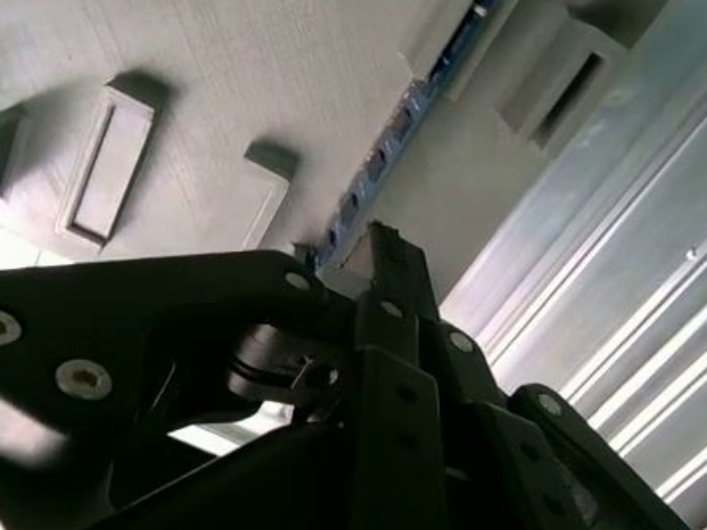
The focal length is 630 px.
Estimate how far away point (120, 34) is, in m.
0.194
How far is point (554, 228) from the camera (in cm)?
22.9
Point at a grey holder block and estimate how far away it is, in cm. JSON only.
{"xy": [129, 104], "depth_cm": 19.4}
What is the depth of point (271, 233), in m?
0.228
